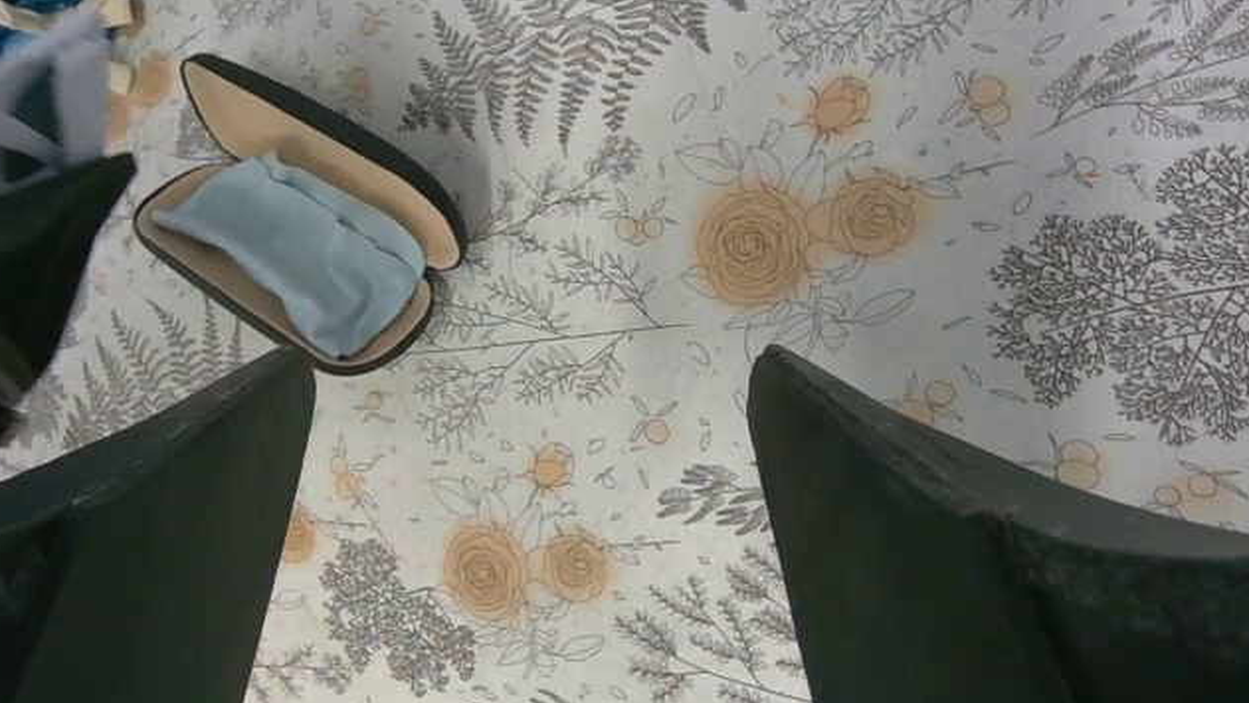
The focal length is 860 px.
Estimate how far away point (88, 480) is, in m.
0.088
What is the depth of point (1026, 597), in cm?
6.6
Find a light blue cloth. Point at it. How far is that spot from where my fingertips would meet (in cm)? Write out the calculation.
Where the fingertips would meet: pixel (526, 367), depth ≈ 14.9 cm
Light blue cloth: pixel (321, 250), depth ≈ 37.4 cm
Ahead = object depth - fingertip depth = 37.4 - 14.9 = 22.5 cm
Right of the fingertips ≈ -9.0 cm
Down from the fingertips ≈ -2.3 cm
Total distance = √(ahead² + right² + down²) = √(22.5² + (-9.0)² + (-2.3)²) = 24.3 cm
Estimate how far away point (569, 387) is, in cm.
33.7
